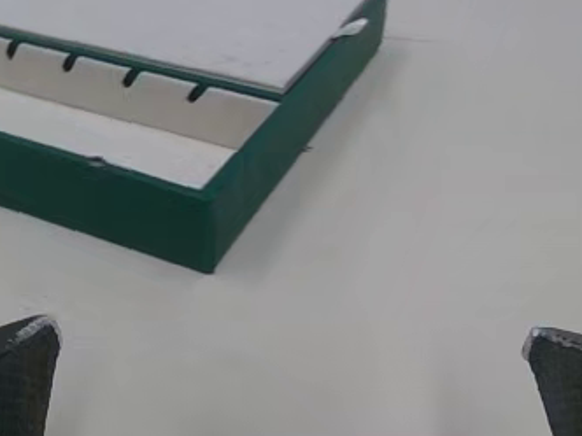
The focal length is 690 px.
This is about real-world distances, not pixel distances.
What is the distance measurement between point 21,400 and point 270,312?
3.32 inches

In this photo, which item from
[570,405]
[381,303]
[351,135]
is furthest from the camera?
[351,135]

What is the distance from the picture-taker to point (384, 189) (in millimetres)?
207

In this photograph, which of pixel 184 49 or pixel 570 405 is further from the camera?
pixel 184 49

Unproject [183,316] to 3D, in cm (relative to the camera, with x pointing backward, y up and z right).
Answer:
(-16.0, -2.3, -2.6)

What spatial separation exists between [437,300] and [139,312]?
7.2cm

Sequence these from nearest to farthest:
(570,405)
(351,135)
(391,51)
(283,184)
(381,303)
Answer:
(570,405), (381,303), (283,184), (351,135), (391,51)

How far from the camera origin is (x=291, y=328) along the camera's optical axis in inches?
6.27

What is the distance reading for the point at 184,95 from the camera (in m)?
0.211

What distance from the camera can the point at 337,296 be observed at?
0.553ft

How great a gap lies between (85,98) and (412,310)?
0.422 feet

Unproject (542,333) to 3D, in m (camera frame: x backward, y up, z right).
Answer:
(-0.103, -0.017, 0.037)

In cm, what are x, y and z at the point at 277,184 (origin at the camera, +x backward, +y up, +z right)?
(-20.5, 0.9, -0.4)

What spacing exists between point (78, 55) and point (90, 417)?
0.420ft

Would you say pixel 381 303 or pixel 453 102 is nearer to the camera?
pixel 381 303

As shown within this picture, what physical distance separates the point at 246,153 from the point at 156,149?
4.6 centimetres

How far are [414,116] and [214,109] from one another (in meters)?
0.074

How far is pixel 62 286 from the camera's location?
0.539ft

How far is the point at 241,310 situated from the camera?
162mm

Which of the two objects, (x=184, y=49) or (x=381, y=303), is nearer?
(x=381, y=303)

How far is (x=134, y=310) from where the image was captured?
0.524ft

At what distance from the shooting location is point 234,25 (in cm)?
23.7

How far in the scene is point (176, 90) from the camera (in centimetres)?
21.1
